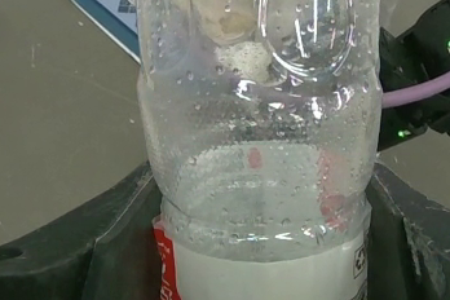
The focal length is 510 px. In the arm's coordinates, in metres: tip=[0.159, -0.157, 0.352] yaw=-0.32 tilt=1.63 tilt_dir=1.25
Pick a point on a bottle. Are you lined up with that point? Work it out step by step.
Bottle: pixel (259, 87)
Where the gripper would land, going straight down: (264, 158)
Gap right in the picture ≈ -0.006 m
Gap up in the picture ≈ -0.024 m (as if seen from straight overhead; perspective puts the point's pixel above the landing spot)
Picture right, in the arm's axes = (cos(yaw), sin(yaw)) = (cos(-0.32), sin(-0.32)) = (0.949, -0.315)
Picture up, in the arm's axes = (-sin(yaw), cos(yaw)) = (0.315, 0.949)
Move = gap right · picture right + gap up · picture up = -0.006 · (0.949, -0.315) + (-0.024) · (0.315, 0.949) = (-0.013, -0.021) m
Target = tip + move = (0.159, -0.157) + (-0.013, -0.021) = (0.146, -0.178) m
Length of the move = √((-0.013)² + (-0.021)²) = 0.025 m
Lined up (within 0.02 m)? 0.025 ≥ 0.02, so no
